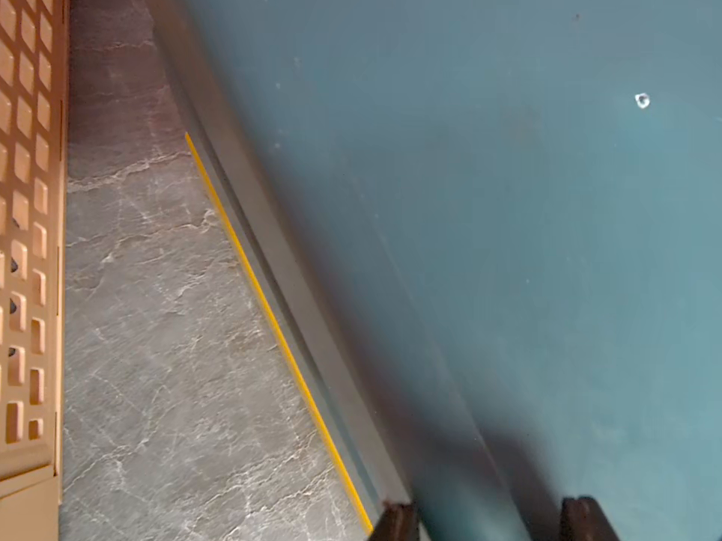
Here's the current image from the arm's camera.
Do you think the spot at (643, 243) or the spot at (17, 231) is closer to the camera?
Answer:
the spot at (643, 243)
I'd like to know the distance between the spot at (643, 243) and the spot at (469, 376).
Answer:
54 millimeters
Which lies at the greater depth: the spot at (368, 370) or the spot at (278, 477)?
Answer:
the spot at (278, 477)
